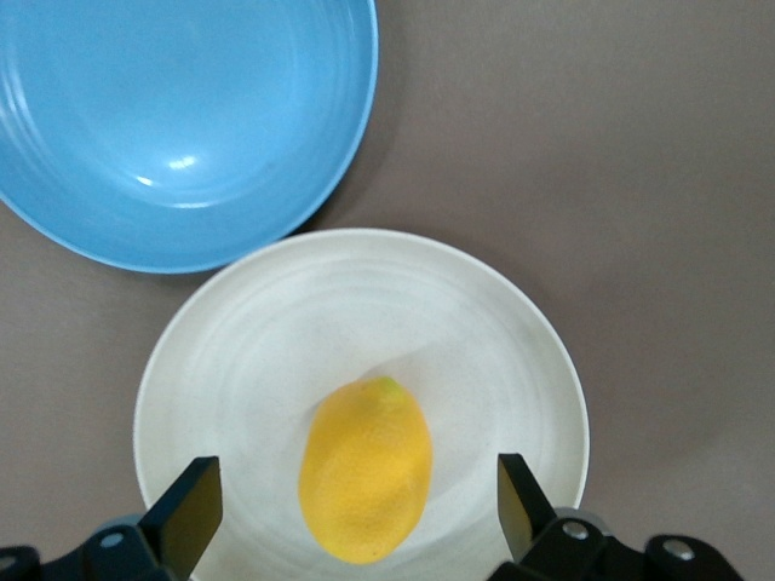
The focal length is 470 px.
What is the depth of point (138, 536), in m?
0.106
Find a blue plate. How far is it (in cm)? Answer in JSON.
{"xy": [176, 132], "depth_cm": 22.8}
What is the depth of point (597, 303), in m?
0.249
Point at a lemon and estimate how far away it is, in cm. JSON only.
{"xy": [365, 478], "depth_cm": 19.4}
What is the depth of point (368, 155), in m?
0.233
